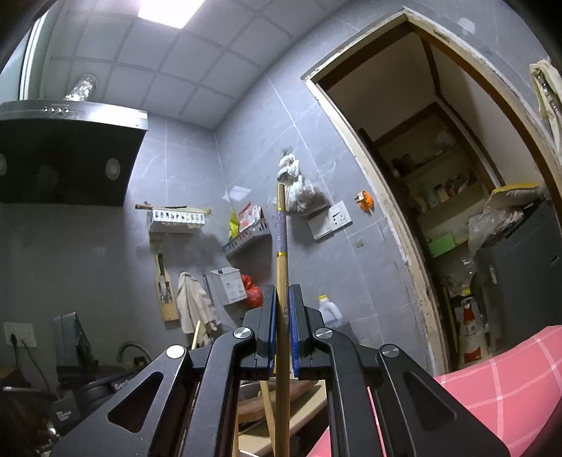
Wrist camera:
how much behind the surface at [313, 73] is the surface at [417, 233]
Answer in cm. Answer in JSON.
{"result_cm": 31.3}
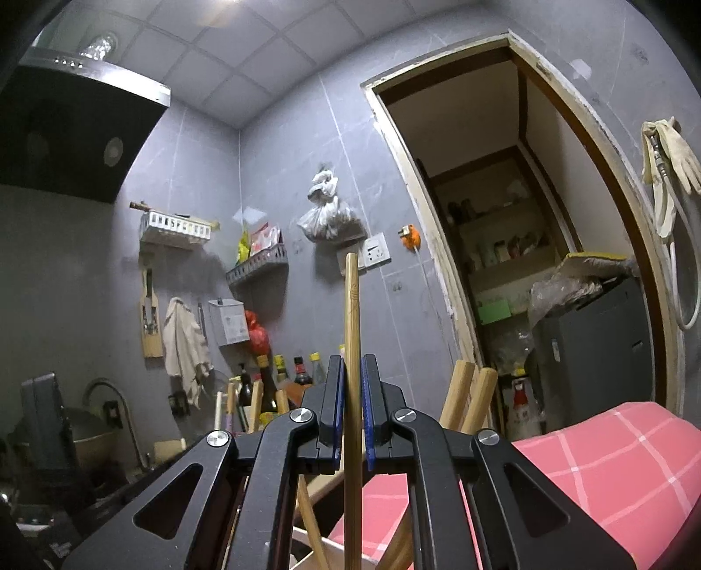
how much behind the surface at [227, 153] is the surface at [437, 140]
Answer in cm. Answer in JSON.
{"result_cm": 47.5}
